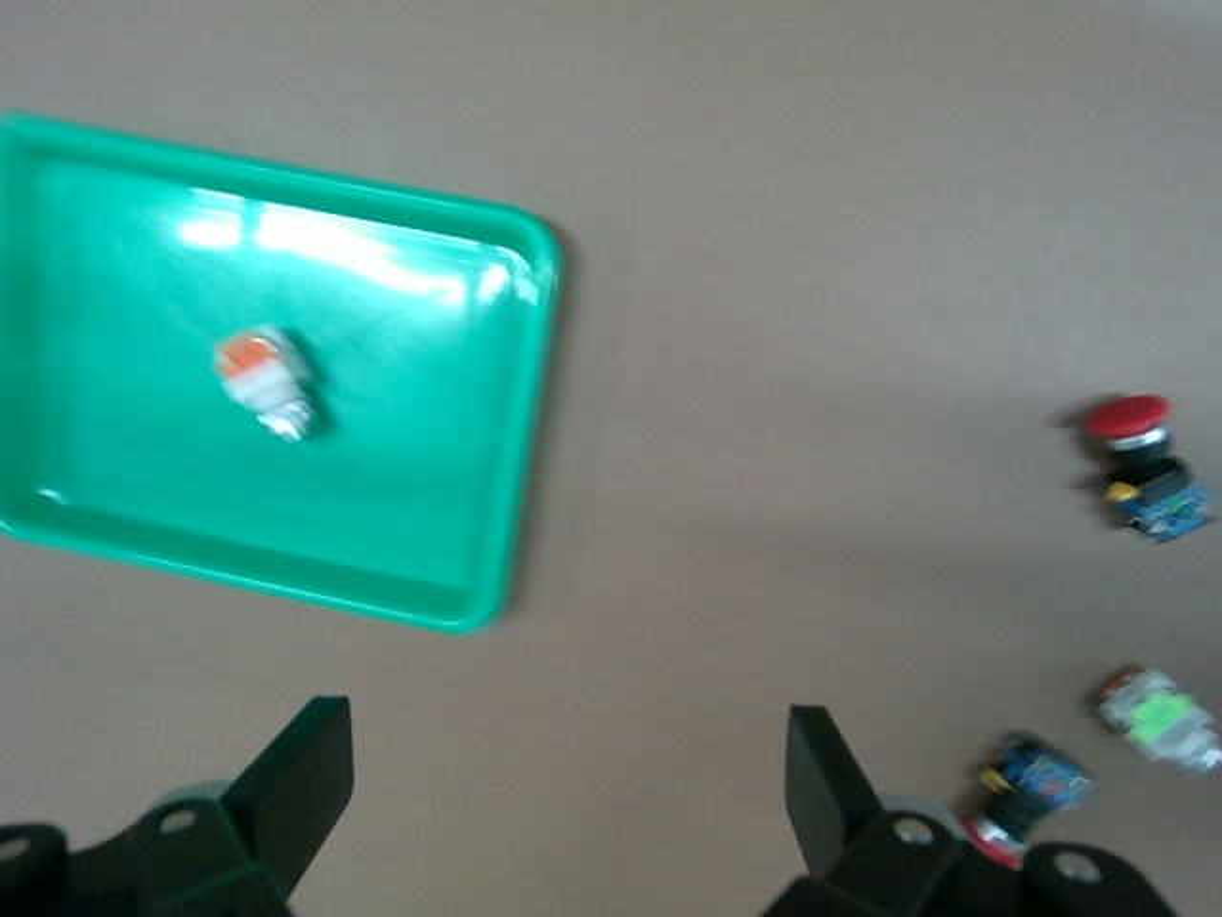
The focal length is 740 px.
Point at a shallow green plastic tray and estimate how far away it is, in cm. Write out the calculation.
Position in the image: (146, 249)
Endpoints: (211, 577), (289, 168)
Size in pixels = sqrt((289 - 211)**2 + (577 - 168)**2) = 416 px
Actual size ~ 24.9 cm
Depth = focal length * actual size / size in pixels = 740 * 24.9 / 416 = 44.3 cm
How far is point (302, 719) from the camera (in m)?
0.136
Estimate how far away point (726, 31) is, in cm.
39.8
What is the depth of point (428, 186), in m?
0.425
